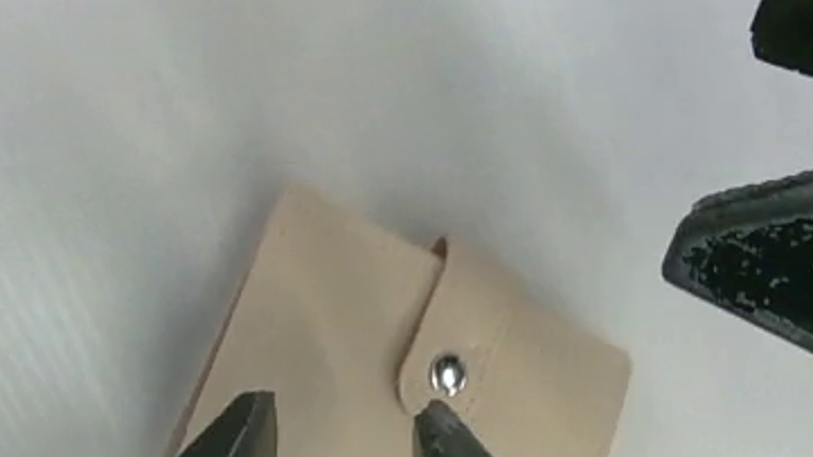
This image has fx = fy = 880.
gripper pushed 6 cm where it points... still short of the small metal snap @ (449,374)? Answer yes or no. No.
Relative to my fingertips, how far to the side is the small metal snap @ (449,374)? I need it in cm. Right 2.6 cm.
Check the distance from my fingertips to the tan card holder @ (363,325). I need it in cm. About 5.5 cm.
